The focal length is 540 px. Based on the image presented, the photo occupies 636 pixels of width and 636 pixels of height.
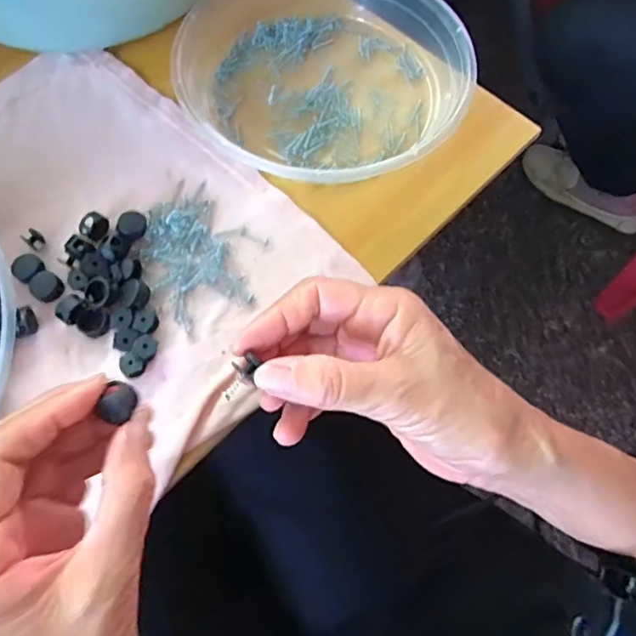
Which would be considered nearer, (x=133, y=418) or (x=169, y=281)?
(x=133, y=418)

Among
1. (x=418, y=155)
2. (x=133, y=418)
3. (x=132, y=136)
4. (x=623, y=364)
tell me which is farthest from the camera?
(x=623, y=364)

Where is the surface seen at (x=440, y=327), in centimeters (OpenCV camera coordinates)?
(5.5, 0.2, 24.6)

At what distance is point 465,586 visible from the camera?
374mm

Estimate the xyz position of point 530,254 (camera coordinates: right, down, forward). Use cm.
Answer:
(36.8, -11.6, 92.9)

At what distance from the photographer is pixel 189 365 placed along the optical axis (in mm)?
310

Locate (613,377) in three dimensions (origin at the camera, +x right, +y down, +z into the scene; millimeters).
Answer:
(462, 85, 878)

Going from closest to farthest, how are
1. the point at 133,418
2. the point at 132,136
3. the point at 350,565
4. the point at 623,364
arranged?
the point at 133,418, the point at 132,136, the point at 350,565, the point at 623,364

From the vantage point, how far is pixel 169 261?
324 millimetres

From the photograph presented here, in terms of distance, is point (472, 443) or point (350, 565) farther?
point (350, 565)

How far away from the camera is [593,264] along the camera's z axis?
932mm

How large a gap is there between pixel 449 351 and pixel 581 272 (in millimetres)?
796

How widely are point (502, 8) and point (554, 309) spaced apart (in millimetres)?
508

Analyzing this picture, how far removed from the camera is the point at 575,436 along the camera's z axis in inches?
10.35

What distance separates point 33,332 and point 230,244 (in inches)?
4.85

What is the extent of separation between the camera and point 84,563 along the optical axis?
0.206 metres

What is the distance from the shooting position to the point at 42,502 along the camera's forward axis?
23.3 centimetres

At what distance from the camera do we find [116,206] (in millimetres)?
339

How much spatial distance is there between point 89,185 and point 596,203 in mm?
852

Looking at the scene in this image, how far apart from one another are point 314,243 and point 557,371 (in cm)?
67.4

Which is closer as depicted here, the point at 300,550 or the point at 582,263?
the point at 300,550

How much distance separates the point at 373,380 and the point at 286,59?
0.277m

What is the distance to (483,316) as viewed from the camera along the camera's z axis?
0.900 m
